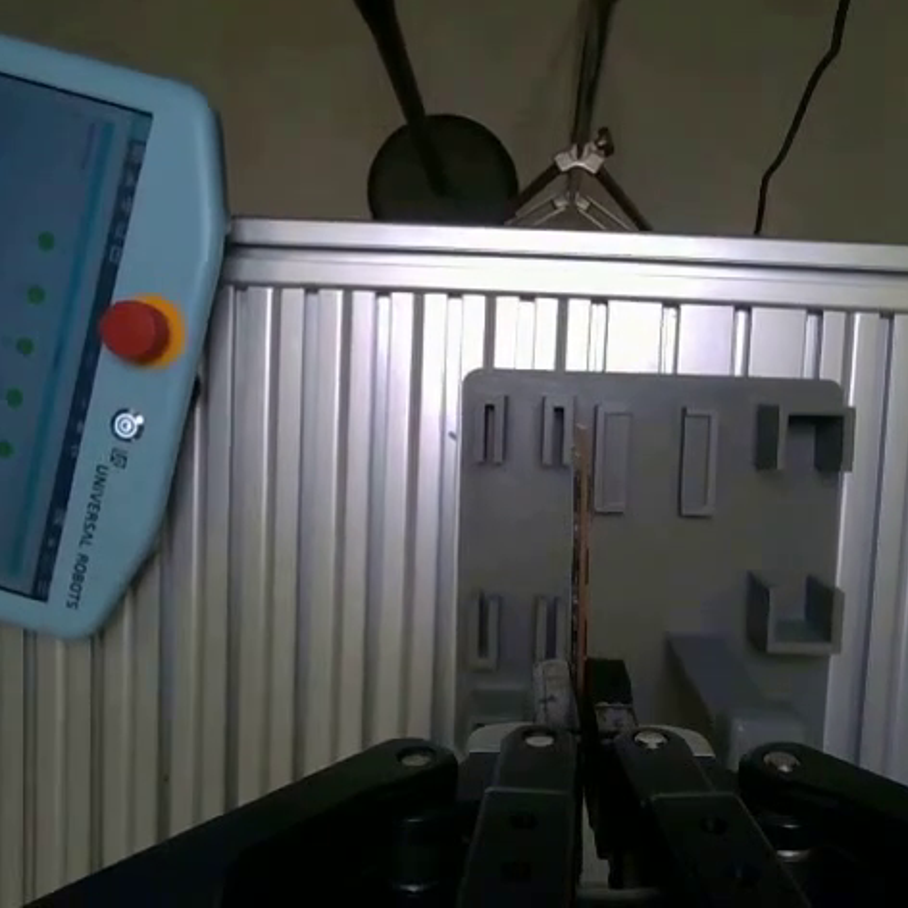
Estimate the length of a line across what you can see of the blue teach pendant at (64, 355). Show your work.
Physical size ≈ 30.0 cm
Edges: (64, 52), (64, 637)
Size in the image = 637 - 52 = 585 px
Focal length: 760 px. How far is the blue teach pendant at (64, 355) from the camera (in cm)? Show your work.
Depth = focal length · physical size / size in the image = 760 · 30.0 / 585 = 39.0 cm
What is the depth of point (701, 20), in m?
1.24
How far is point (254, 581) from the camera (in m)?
0.43
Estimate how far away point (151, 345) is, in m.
0.37
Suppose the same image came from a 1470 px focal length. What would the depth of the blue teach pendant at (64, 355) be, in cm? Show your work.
Depth = focal length · physical size / size in the image = 1470 · 30.0 / 585 = 75.4 cm
